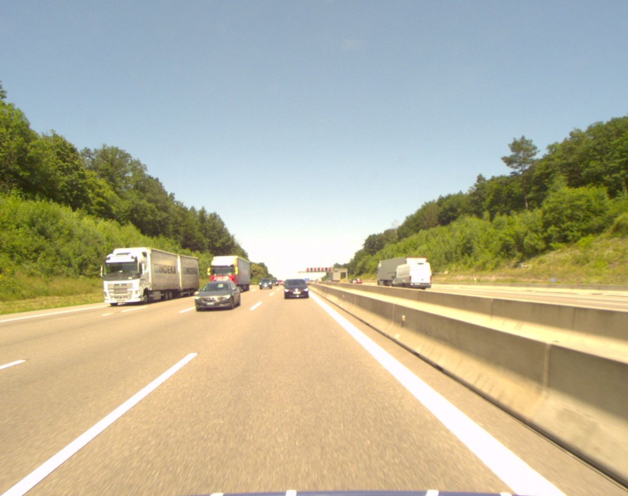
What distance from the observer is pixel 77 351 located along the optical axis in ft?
32.3

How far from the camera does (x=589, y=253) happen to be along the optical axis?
160 ft

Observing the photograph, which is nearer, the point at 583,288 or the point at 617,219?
the point at 583,288

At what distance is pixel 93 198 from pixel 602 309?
2869 inches

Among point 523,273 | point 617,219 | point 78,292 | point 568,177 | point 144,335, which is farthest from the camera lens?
point 568,177

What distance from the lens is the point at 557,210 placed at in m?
64.6

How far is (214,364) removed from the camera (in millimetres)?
7873

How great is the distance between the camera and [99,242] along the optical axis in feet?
168

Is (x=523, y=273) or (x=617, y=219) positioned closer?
(x=617, y=219)

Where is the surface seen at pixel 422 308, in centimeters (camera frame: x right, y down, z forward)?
(395, 230, 1555)

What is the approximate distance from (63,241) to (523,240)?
63325 millimetres

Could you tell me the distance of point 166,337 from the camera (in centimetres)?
1186

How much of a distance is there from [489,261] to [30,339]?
225 ft

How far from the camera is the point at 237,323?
48.8 feet

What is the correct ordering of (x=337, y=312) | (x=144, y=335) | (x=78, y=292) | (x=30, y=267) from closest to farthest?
(x=144, y=335) → (x=337, y=312) → (x=30, y=267) → (x=78, y=292)

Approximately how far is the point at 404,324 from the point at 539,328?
2557 mm

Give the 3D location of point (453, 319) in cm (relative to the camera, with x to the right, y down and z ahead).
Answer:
(406, 215, 1245)

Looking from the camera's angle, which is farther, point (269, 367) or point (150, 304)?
point (150, 304)

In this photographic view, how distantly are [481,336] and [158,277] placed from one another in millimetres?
25919

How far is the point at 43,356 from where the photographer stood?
9307 millimetres

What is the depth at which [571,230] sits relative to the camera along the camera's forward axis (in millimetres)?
57179

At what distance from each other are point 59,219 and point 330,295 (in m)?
35.1

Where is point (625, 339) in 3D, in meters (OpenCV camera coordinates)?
(4.48, 1.36, 6.23)
